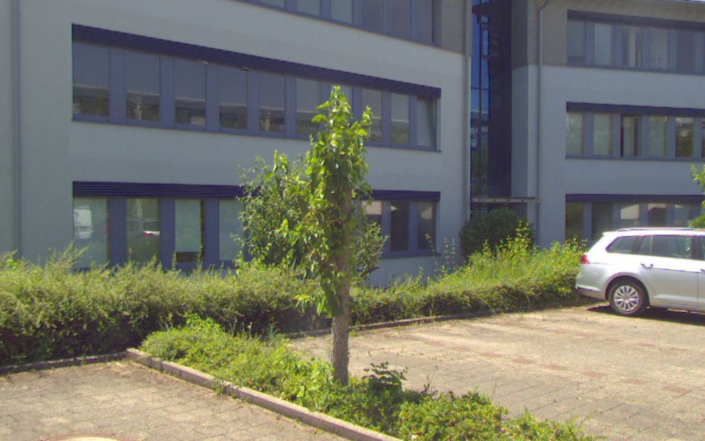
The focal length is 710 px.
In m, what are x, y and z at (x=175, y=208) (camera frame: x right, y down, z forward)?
(-4.20, -0.27, 16.47)

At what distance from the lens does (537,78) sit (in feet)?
84.0

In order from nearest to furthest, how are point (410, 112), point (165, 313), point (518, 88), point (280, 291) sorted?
1. point (165, 313)
2. point (280, 291)
3. point (410, 112)
4. point (518, 88)

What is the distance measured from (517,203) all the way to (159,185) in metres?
14.7

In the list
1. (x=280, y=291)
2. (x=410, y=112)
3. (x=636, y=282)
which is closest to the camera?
(x=280, y=291)

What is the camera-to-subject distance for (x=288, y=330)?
8.70m

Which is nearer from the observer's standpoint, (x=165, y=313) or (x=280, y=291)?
(x=165, y=313)

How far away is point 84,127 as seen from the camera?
14709mm

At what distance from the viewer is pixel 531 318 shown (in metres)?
11.2

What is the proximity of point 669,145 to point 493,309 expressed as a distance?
19.4 meters

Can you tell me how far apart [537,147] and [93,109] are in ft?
52.8

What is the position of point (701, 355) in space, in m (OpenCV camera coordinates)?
(4.04, 1.51, 8.57)

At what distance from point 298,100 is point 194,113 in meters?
5.96

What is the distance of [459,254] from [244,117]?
9.30 m

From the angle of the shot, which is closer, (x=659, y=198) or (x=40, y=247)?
(x=40, y=247)

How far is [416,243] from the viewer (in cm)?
2249

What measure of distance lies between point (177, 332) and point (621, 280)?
8361mm

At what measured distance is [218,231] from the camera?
17.3 m

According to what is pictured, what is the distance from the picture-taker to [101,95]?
1524 centimetres

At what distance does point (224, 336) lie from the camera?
760 cm

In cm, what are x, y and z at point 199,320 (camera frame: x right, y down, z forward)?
(-159, 99, 721)

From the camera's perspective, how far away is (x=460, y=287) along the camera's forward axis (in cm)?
1125

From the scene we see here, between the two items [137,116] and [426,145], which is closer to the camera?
[137,116]
